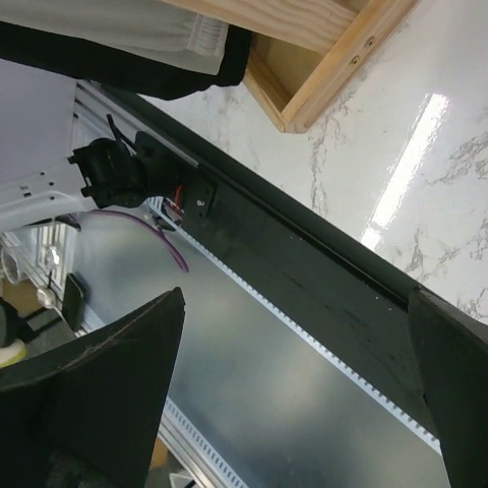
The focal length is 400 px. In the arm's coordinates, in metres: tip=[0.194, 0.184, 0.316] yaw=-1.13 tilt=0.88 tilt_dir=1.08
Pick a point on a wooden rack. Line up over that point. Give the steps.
Wooden rack: at (311, 46)
Where the gripper would land: (475, 215)
Error right in the image ≈ -0.136 m
Error up in the image ≈ 0.158 m
Image right, in the arm's axes = (cos(yaw), sin(yaw)) = (cos(-1.13), sin(-1.13)) = (0.427, -0.904)
Image up, in the arm's axes = (-sin(yaw), cos(yaw)) = (0.904, 0.427)
Move = error right × image right + error up × image up = -0.136 × (0.427, -0.904) + 0.158 × (0.904, 0.427) = (0.085, 0.190) m
Goal = tip + move = (0.194, 0.184) + (0.085, 0.190) = (0.279, 0.374) m
Length of the move = √(0.085² + 0.190²) = 0.208 m
Lined up to begin with (within 0.02 m)? 0.208 ≥ 0.02, so no
